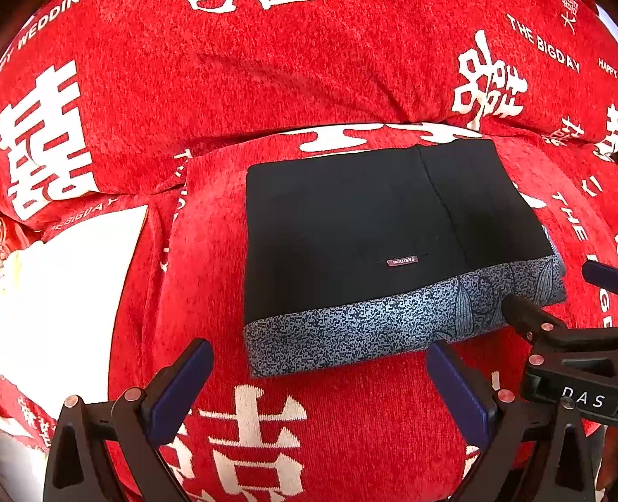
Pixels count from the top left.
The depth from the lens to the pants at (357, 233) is 19 cm.
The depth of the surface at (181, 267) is 28 cm.
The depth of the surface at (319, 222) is 20 cm.
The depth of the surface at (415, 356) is 19 cm.
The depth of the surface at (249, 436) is 17 cm.
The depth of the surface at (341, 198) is 21 cm.
